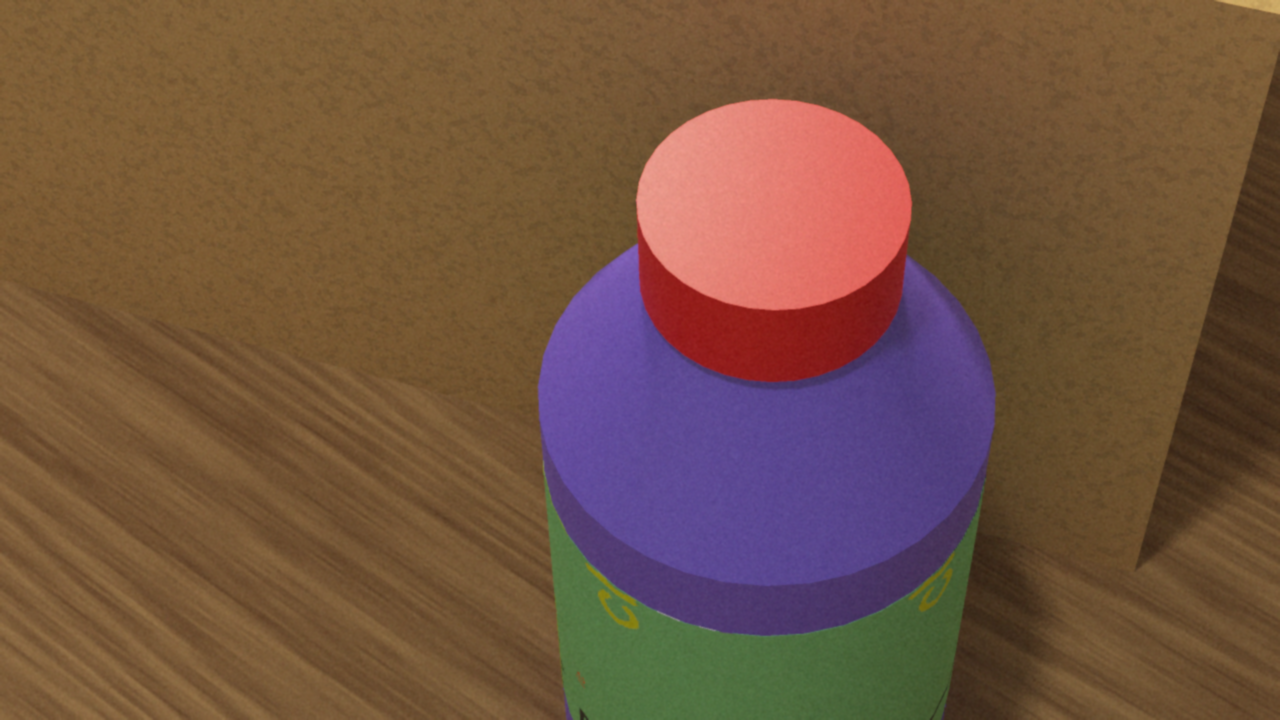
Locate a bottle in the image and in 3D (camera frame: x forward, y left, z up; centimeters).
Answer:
(764, 439), at (27.1, -1.4, -0.9)

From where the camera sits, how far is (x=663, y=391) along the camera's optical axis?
0.898 feet

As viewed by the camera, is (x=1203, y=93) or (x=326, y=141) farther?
(x=326, y=141)

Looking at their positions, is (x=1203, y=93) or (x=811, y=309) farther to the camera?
(x=1203, y=93)

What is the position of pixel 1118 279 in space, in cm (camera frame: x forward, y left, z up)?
(31.9, -6.3, 1.1)

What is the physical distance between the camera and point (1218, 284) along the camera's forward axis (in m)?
0.403

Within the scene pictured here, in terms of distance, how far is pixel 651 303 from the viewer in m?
0.270

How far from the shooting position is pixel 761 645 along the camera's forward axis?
0.946 feet

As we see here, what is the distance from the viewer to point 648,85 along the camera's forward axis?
31.8 cm

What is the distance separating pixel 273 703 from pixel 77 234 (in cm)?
8.5

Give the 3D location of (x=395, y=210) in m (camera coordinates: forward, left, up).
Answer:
(0.357, 0.036, 0.022)

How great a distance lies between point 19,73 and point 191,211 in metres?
0.033

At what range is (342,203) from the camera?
0.360 metres

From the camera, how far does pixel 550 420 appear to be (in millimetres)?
290

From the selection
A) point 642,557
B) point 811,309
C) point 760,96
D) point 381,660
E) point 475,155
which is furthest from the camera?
point 381,660

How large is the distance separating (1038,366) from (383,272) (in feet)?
0.332

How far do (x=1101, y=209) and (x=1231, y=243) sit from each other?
0.107 m

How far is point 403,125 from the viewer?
341 millimetres
